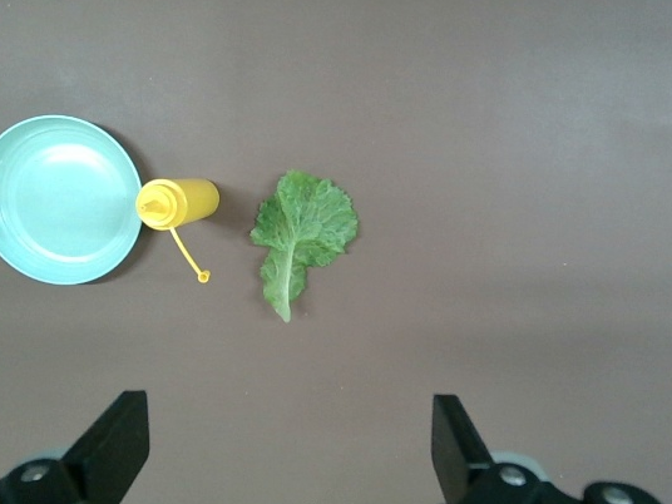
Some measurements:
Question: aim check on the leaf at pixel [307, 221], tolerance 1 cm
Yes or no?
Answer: no

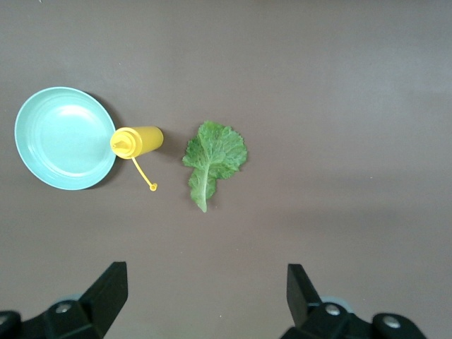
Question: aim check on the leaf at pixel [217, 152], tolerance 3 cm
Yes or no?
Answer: no

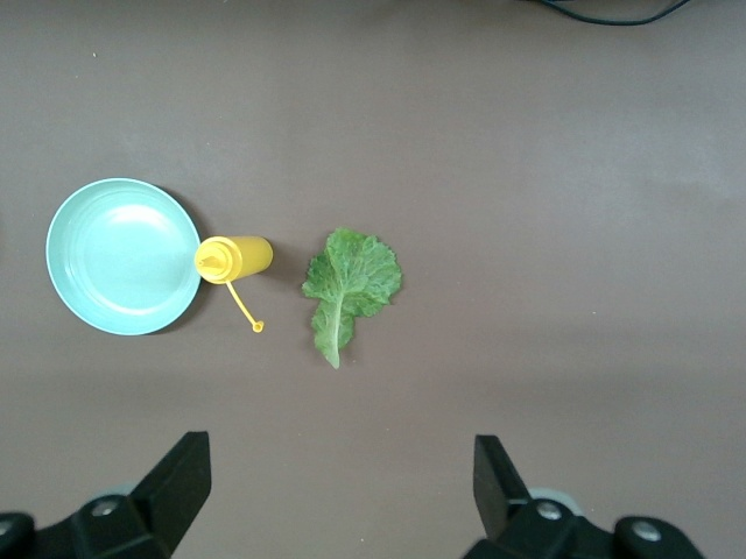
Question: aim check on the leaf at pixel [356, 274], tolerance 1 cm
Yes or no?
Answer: no

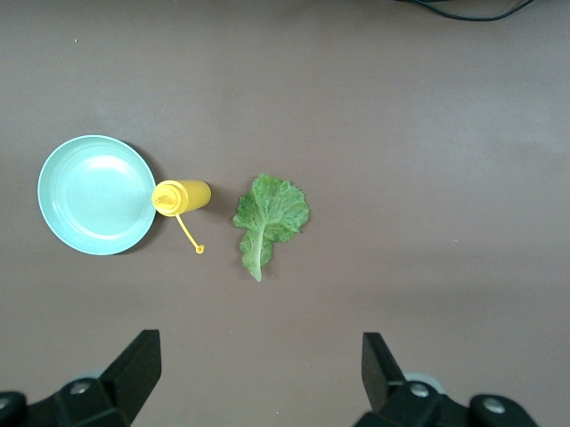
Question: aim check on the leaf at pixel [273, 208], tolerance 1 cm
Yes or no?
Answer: no

